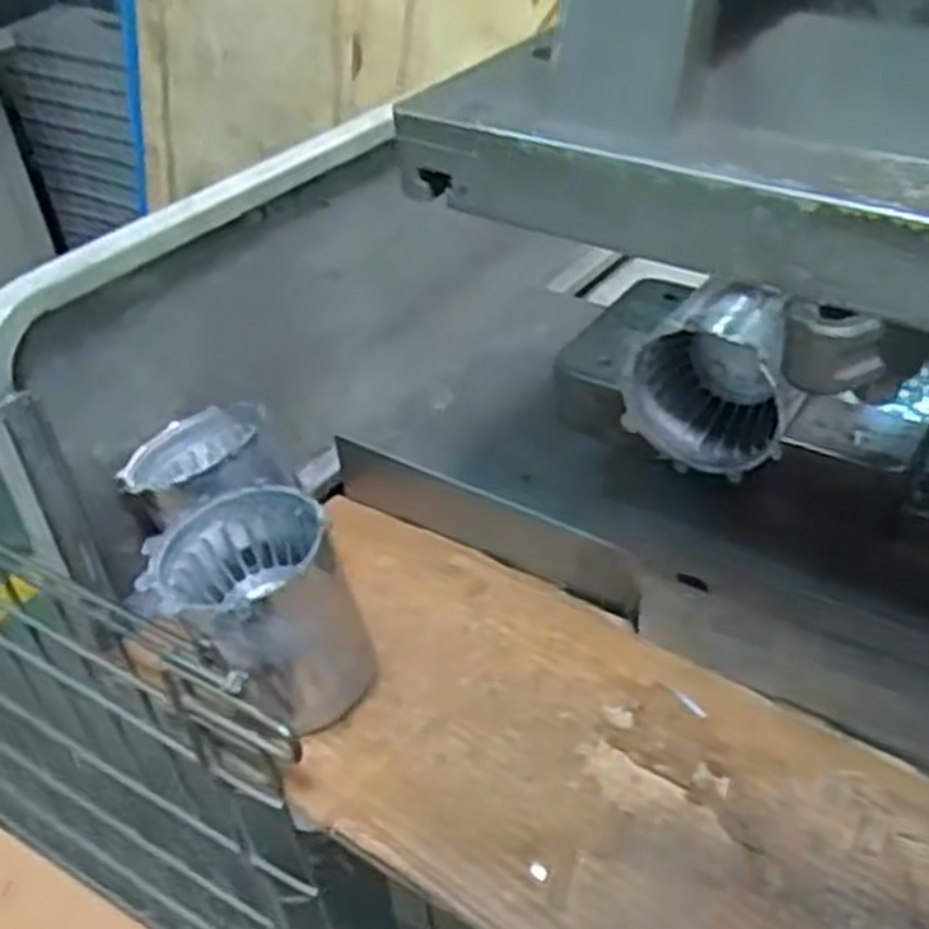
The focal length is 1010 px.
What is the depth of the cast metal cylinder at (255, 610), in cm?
58.1
